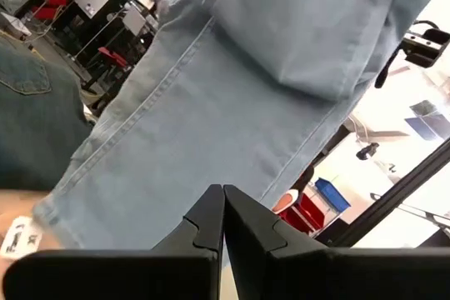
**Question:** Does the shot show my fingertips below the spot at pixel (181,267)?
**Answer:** No.

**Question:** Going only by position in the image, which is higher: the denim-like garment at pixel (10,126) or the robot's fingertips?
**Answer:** In the image, the denim-like garment at pixel (10,126) appears higher than the robot's fingertips.

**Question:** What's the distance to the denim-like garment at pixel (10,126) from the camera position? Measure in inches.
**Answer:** Seen from the camera, the denim-like garment at pixel (10,126) lies at a depth of 14.0 inches.

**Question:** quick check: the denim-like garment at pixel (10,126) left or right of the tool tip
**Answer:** In the photo, the denim-like garment at pixel (10,126) is found to the left of the gripper.

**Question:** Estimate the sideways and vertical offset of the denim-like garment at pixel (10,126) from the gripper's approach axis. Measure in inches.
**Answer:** The in-plane displacement from the gripper axis to the denim-like garment at pixel (10,126) amounts to 10.1 inches left and 1.3 inches down.

